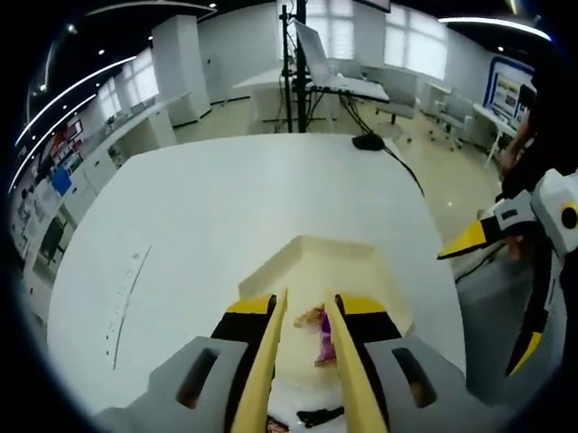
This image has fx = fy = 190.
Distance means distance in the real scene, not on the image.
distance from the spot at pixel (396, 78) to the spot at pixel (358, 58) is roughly 179 cm
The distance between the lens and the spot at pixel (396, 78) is 185 cm.
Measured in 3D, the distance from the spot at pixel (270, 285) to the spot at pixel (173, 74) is 420 cm.
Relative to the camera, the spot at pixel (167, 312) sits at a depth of 21 cm.
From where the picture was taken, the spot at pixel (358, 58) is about 289 cm away.
